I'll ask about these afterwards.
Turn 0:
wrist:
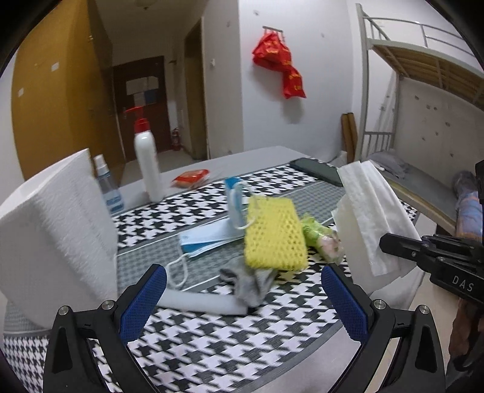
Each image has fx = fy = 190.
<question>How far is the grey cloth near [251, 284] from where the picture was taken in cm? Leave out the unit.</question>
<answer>17.8</answer>
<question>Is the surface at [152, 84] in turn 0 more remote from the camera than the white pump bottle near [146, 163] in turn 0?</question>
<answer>Yes</answer>
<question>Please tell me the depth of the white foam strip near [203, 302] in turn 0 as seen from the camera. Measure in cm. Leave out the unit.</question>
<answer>17.4</answer>
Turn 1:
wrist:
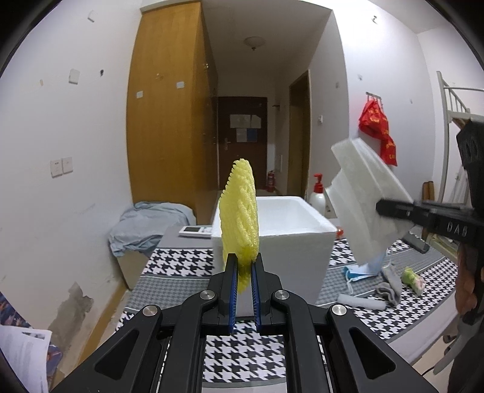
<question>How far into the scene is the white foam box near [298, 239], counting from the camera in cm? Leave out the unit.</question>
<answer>23.5</answer>
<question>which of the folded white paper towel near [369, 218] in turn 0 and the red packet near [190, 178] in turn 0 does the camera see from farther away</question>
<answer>red packet</answer>
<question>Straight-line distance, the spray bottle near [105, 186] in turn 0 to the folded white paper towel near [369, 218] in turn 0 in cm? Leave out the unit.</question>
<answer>44.3</answer>
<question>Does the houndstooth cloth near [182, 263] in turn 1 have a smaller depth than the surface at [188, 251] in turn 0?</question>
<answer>No</answer>
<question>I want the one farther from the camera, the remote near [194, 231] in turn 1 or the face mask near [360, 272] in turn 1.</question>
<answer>remote</answer>
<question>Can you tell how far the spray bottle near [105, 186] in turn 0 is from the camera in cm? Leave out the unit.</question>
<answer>31.0</answer>
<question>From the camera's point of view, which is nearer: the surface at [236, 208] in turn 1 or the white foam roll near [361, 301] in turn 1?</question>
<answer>surface at [236, 208] in turn 1</answer>
